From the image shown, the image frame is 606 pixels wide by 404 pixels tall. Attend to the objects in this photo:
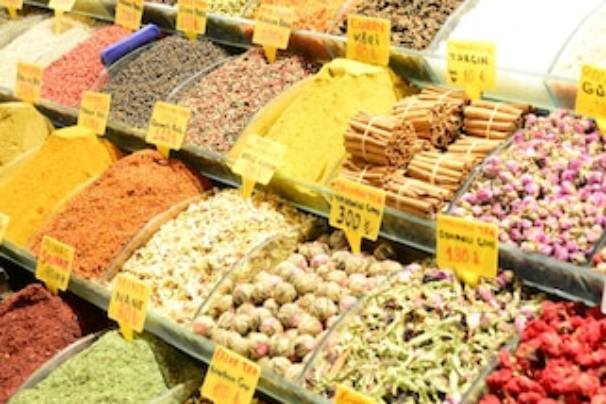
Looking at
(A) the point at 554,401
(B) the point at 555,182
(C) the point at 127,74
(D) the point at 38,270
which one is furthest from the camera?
(C) the point at 127,74

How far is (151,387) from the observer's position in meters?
2.14

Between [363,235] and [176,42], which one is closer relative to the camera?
[363,235]

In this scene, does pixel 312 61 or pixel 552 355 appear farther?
pixel 312 61

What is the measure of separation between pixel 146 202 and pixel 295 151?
15.1 inches

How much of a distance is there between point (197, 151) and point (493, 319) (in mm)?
904

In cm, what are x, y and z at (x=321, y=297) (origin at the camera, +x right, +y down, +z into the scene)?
(3, 17, 200)

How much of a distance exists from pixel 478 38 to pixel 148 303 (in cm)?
84

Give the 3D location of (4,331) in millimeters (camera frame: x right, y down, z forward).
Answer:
(-650, 282, 2410)

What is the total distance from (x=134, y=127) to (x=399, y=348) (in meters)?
1.08

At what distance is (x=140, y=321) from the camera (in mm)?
2136

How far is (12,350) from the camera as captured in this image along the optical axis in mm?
2358

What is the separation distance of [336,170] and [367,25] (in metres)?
0.32

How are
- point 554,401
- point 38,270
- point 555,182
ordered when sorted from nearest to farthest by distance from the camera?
point 554,401
point 555,182
point 38,270

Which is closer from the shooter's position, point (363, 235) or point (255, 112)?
point (363, 235)

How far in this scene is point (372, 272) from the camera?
2026mm

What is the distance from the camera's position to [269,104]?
240 cm

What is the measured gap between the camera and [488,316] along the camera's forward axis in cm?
177

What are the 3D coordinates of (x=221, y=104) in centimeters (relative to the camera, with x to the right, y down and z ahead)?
(-19, -22, 252)

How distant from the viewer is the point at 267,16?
2.56m

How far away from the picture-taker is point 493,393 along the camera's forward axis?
65.1 inches

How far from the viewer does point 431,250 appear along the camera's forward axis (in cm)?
196

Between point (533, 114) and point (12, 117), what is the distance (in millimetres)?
1449
